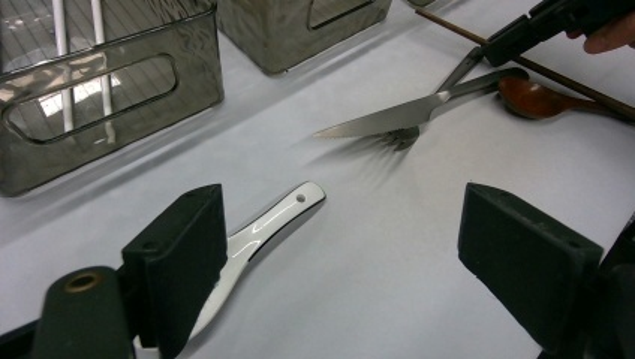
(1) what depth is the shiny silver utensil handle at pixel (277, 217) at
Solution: 0.198 metres
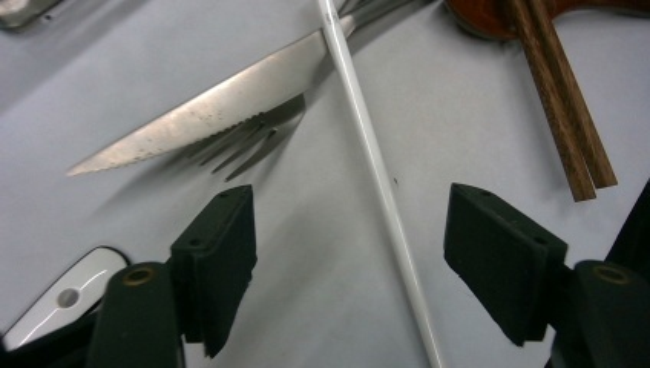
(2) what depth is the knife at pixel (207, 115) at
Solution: 0.128 metres
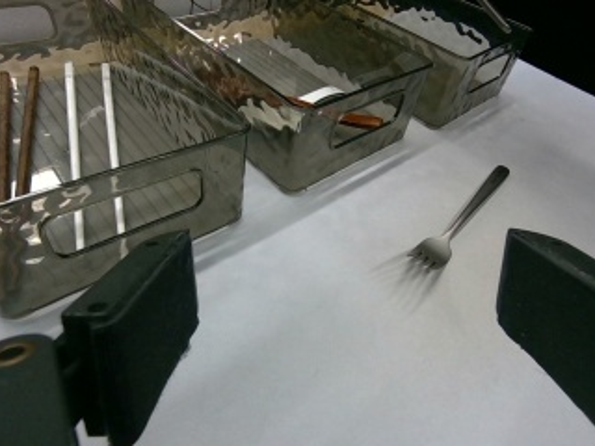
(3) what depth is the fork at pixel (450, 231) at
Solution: 0.304 metres
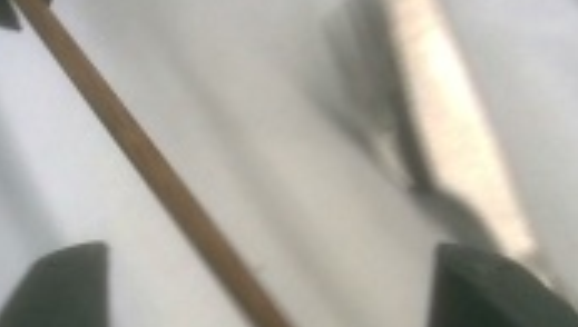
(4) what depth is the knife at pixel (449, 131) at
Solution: 0.218 metres
